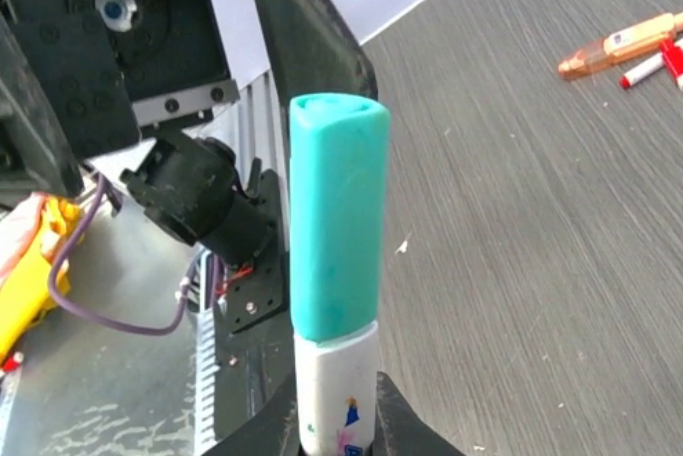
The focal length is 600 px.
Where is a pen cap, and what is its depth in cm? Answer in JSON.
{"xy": [337, 122], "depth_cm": 6.4}
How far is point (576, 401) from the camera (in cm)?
35.8
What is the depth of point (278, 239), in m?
0.590
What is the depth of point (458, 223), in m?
0.479
